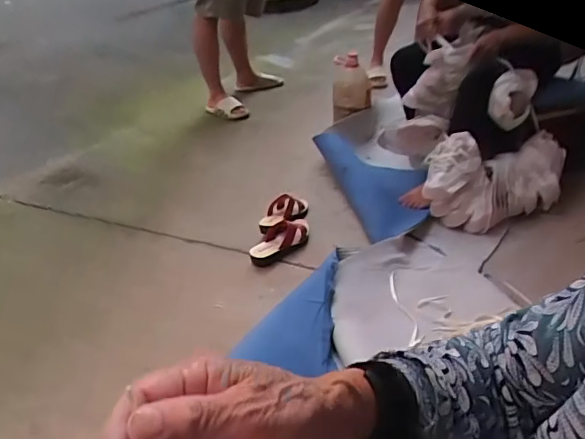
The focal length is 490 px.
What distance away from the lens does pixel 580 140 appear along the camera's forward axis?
1.569m

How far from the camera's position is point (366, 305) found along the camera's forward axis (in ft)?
3.882

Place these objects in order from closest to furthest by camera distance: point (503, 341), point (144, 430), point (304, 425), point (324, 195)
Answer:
point (144, 430) < point (304, 425) < point (503, 341) < point (324, 195)

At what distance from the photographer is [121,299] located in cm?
155.3

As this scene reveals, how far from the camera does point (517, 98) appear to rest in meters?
1.516

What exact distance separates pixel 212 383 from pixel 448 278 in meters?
1.167

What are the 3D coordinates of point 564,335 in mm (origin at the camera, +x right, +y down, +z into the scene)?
(178, 76, 325)

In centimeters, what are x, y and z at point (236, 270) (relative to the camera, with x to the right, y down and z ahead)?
(-16.0, 14.5, 140.9)

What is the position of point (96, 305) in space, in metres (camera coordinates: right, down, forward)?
(-0.614, 0.270, 1.546)

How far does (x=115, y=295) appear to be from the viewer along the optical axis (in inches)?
61.31

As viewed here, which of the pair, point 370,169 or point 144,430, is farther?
point 370,169

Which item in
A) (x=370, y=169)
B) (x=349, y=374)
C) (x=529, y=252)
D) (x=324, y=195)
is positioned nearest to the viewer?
(x=349, y=374)

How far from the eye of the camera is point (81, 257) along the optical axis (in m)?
1.605

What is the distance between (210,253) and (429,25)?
109.9cm

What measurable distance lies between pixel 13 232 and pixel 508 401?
6.055ft

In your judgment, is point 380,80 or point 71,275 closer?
point 71,275

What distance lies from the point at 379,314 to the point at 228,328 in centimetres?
39.7

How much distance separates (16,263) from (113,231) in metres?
0.315

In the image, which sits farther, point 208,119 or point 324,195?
point 208,119

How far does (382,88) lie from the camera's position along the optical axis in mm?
2693

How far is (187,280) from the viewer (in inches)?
58.53

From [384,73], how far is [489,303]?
71.15 inches

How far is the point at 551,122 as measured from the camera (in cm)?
157.7
